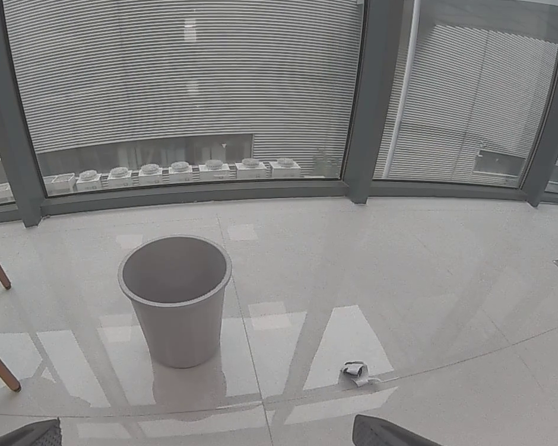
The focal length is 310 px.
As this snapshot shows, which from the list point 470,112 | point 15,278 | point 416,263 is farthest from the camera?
point 470,112

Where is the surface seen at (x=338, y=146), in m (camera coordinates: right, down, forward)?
(0.281, -0.360, 1.476)

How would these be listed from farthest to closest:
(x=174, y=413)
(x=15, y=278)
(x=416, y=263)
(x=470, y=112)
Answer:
(x=470, y=112) → (x=416, y=263) → (x=15, y=278) → (x=174, y=413)

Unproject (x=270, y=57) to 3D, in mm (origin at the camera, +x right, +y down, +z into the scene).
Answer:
(-12, -667, 1199)

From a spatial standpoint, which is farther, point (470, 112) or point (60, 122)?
point (470, 112)

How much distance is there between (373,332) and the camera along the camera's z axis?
79.8 cm

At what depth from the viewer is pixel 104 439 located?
436mm

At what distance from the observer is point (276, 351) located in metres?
0.704

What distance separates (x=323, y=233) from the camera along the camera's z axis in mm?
1193

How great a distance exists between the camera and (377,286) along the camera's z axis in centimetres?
97.0

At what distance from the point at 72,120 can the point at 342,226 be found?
1179 mm

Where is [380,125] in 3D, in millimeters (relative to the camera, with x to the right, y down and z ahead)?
(438, -417, 1322)

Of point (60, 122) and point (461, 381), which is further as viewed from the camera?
point (60, 122)

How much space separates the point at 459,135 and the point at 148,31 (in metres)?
1.570

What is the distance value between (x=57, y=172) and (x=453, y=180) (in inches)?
80.76

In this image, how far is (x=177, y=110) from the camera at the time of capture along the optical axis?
118.9cm

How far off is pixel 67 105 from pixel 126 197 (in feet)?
1.492

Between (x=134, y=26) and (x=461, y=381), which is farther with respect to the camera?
(x=134, y=26)

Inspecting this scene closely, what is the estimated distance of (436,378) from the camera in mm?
691

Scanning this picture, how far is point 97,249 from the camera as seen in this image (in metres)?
0.953

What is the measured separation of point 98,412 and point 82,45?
1.233 meters

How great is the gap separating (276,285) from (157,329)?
435mm

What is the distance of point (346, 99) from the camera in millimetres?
1375
